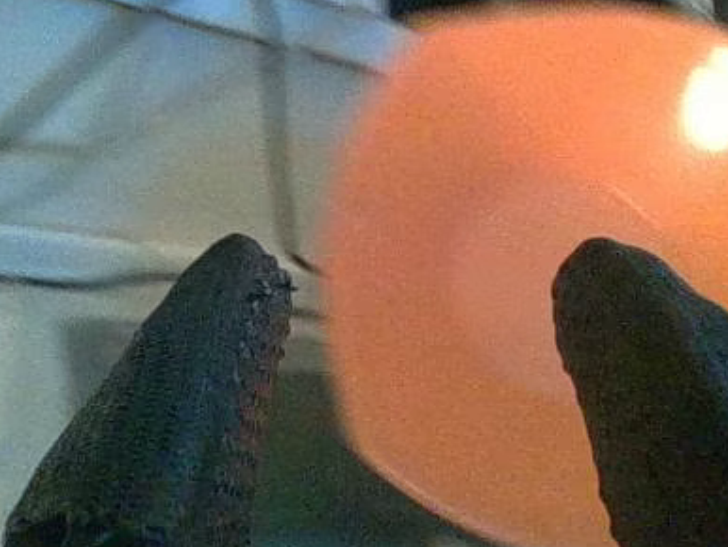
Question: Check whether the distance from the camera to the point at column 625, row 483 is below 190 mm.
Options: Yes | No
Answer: Yes

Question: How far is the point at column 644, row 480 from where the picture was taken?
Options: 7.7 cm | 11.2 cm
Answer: 7.7 cm

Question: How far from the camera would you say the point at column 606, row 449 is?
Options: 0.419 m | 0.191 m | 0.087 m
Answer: 0.087 m

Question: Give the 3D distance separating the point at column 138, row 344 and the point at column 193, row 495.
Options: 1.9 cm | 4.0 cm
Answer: 1.9 cm

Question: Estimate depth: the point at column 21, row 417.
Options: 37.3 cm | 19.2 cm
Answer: 37.3 cm

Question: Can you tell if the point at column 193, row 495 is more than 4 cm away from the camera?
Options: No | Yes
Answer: Yes

